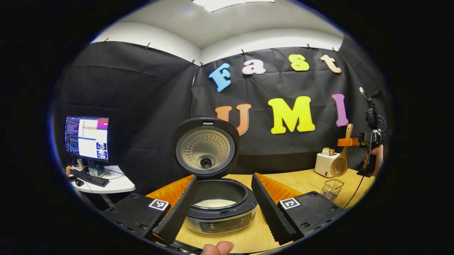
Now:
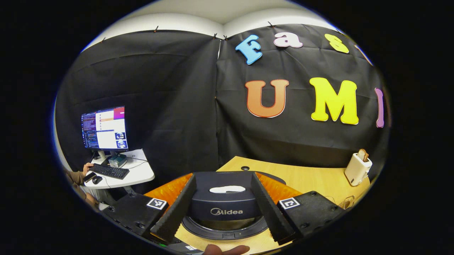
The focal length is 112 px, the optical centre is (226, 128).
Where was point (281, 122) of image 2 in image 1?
[246, 139]
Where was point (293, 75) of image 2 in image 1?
[255, 99]
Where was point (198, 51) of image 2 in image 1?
[176, 76]
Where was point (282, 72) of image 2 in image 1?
[246, 97]
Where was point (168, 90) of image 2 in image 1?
[147, 110]
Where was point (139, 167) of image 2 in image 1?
[118, 179]
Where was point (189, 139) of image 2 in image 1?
[164, 159]
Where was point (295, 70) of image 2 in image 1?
[256, 94]
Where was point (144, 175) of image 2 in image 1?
[124, 186]
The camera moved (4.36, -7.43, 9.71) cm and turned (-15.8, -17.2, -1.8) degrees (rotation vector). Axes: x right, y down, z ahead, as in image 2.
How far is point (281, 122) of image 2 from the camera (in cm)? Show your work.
Match in image 1: (246, 139)
Lens distortion: too large to triangulate
Depth by eye: about 62.5 cm
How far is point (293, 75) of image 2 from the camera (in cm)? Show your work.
Match in image 1: (255, 99)
Lens distortion: too large to triangulate
Depth by eye: about 52.6 cm
